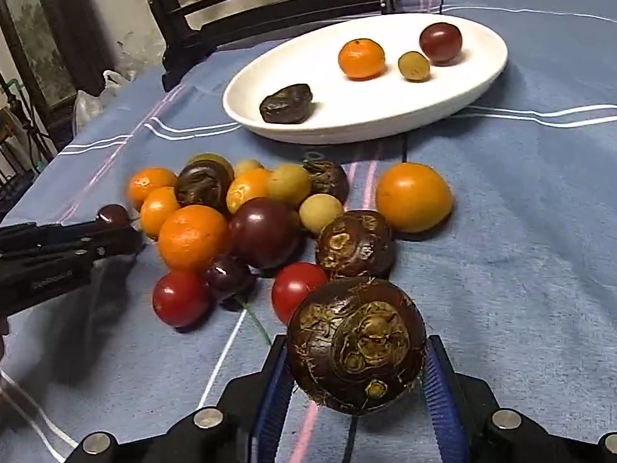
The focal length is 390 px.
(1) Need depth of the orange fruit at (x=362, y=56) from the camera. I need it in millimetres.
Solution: 319 millimetres.
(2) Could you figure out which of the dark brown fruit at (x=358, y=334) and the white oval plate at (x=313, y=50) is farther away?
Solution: The white oval plate.
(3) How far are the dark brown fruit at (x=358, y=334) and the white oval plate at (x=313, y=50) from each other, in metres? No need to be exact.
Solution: 0.38 metres.
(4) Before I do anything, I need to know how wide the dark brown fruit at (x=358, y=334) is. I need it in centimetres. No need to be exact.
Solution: 4 centimetres.
